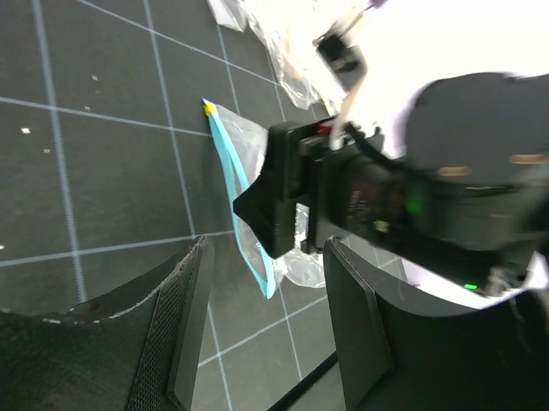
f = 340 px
From the look of it, the surface at (165, 47) is thirty-five centimetres from the camera.
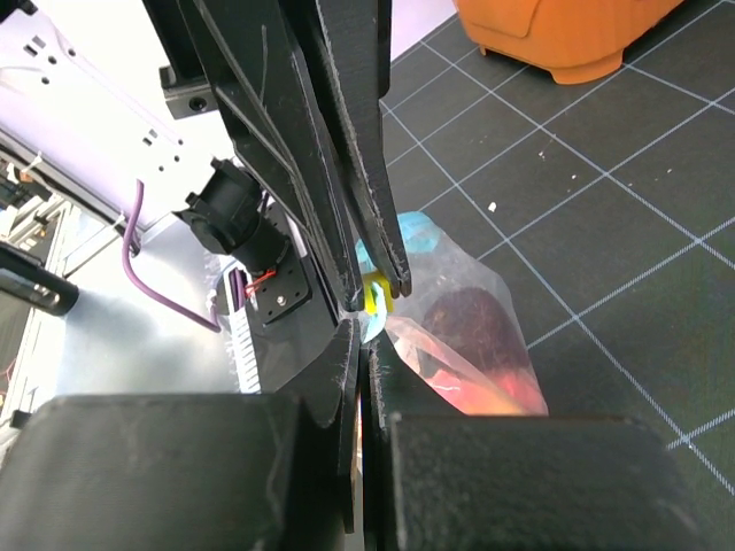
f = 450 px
From the look of it, the surface at (482, 168) is fifty centimetres from the camera.
